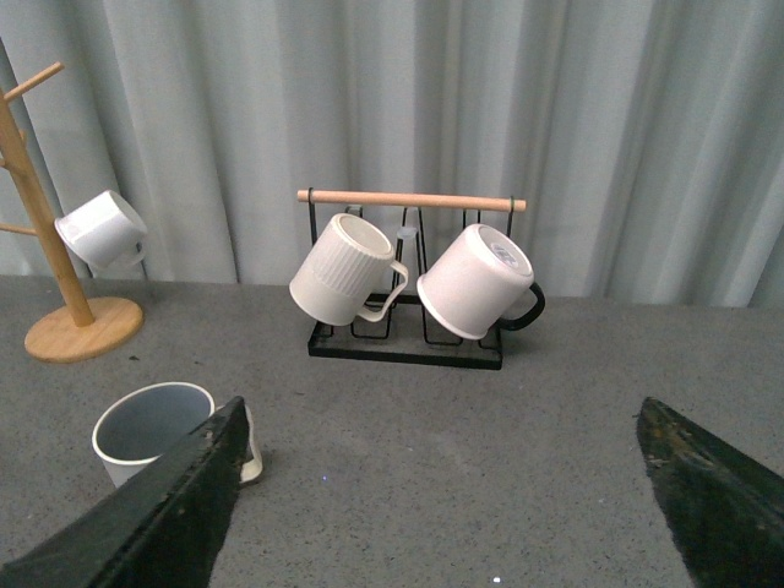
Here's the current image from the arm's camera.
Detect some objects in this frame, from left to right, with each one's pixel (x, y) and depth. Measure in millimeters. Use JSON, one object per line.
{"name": "wooden mug tree", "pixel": [83, 328], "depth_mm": 604}
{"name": "white mug", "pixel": [105, 230], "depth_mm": 541}
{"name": "white mug", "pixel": [140, 426], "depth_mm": 378}
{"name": "white mug", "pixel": [350, 256], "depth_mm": 484}
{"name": "black metal drying rack", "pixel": [408, 335], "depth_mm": 605}
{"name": "white mug", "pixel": [468, 289], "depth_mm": 474}
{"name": "gray curtain", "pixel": [642, 141], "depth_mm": 614}

